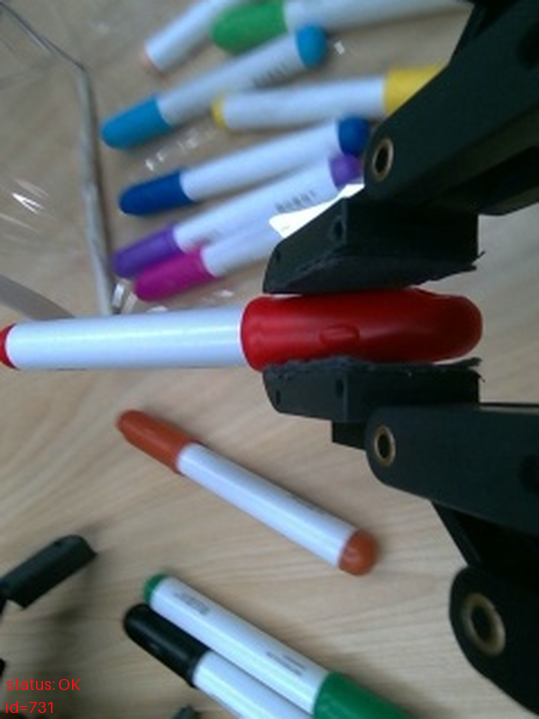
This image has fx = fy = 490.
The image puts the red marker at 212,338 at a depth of twelve centimetres.
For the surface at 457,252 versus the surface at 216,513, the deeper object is the surface at 216,513.
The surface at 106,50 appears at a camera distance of thirty-one centimetres.
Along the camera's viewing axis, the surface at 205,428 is twenty-two centimetres out.
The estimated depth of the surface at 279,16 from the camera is twenty-two centimetres.
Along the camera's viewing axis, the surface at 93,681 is twenty-three centimetres out.
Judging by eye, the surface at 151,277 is twenty-three centimetres from the camera.
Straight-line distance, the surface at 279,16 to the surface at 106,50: fifteen centimetres.
